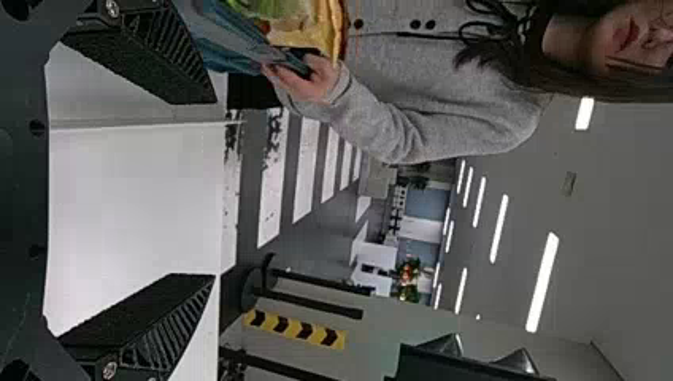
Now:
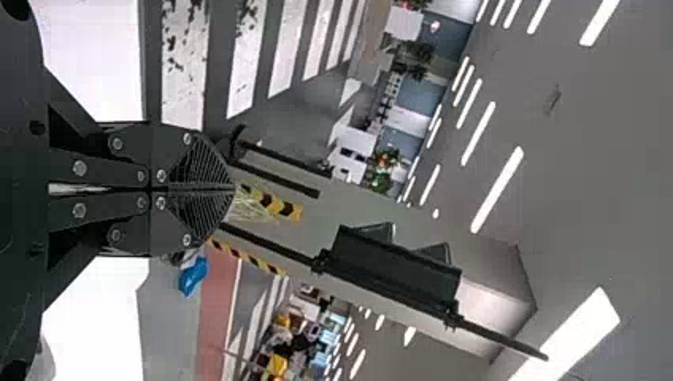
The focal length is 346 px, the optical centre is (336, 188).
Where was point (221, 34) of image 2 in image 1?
[251, 170]
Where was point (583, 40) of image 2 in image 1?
[578, 124]
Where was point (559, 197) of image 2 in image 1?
[621, 277]
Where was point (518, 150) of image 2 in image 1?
[551, 235]
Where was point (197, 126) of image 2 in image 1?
[232, 259]
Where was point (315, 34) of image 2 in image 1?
[327, 158]
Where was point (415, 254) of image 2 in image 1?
[495, 367]
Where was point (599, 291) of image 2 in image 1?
out of view
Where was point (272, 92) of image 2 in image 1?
[296, 218]
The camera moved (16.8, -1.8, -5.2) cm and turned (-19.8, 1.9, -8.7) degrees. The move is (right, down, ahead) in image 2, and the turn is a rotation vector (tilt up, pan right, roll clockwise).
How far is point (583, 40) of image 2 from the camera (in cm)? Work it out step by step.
Match in image 1: (578, 124)
Lens distortion: small
Corrected for the turn = (578, 124) rotated by (19.8, -1.9, 8.7) degrees = (604, 33)
Parallax in x = 604 − 583 = 21 px
Pixels from centre = 604 − 336 = 268 px
Depth = (focal length × move right − pixels from centre × move ahead) / parallax = (346 × 16.8 − 268 × (-5.2)) / 21 = (5812.8 − (-1393.6)) / 21 = 7206.4 / 21 = 343.2 cm
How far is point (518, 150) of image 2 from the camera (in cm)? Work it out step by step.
Match in image 1: (551, 235)
Lens distortion: small
Corrected for the turn = (551, 235) rotated by (19.8, -1.9, 8.7) degrees = (535, 146)
Parallax in x = 535 − 518 = 17 px
Pixels from centre = 535 − 336 = 199 px
Depth = (focal length × move right − pixels from centre × move ahead) / parallax = (346 × 16.8 − 199 × (-5.2)) / 17 = (5812.8 − (-1034.8)) / 17 = 6847.6 / 17 = 402.8 cm
